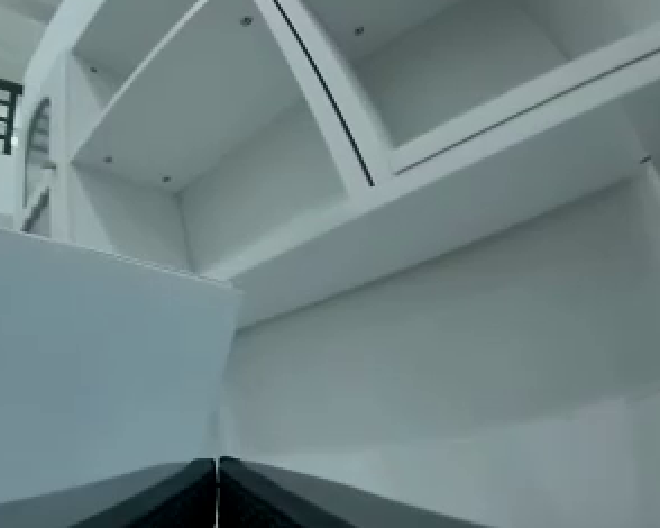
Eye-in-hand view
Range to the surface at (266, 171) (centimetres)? Approximately 55.7 centimetres.
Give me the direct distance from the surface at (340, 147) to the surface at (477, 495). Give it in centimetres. Around 42.5 centimetres, point to point.
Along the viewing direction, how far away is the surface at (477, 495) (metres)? Maybe 0.376 metres.
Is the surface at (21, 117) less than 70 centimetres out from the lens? no
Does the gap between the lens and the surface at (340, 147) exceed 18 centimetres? yes
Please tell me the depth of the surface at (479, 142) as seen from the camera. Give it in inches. Approximately 7.7 inches.
